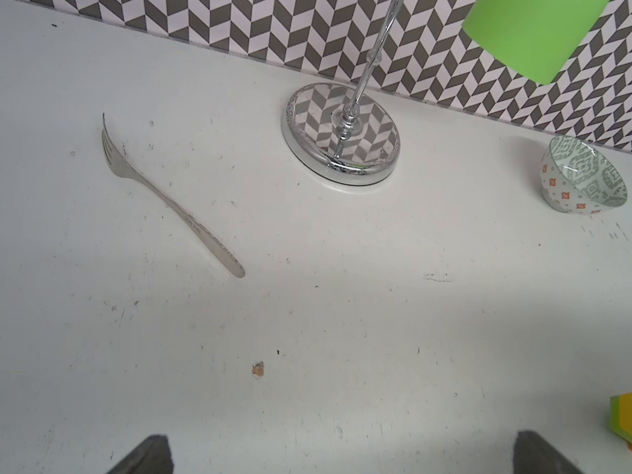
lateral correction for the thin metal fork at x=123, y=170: left
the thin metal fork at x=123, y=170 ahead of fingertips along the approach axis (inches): 9.6
